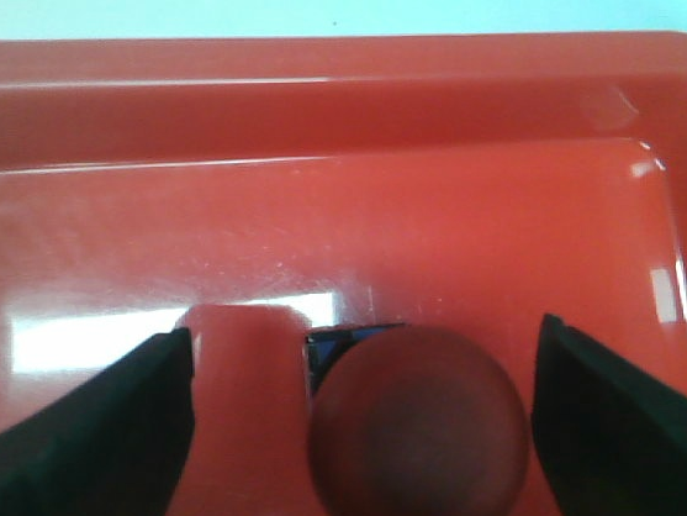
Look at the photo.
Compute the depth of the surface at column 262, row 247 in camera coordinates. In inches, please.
6.5 inches.

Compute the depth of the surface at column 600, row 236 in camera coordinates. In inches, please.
7.1 inches.

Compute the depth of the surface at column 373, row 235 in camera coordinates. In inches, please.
6.7 inches.

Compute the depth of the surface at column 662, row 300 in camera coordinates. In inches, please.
7.1 inches.

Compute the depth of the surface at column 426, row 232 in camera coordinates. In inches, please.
6.8 inches.

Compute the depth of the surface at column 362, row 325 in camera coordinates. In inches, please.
6.5 inches.

